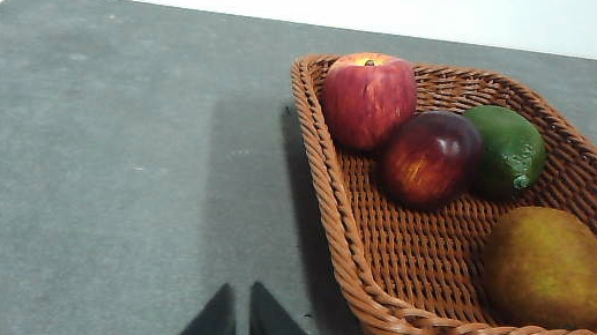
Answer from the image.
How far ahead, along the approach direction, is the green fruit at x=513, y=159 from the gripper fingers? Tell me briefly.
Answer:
Estimated 8.5 in.
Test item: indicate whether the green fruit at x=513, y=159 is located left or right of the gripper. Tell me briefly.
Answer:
Pretty sure it's right.
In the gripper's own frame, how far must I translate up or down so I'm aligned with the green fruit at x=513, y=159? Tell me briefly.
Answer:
It's 1.6 in down.
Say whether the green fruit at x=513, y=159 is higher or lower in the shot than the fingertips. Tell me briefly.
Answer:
In the shot, the green fruit at x=513, y=159 appears higher than the fingertips.
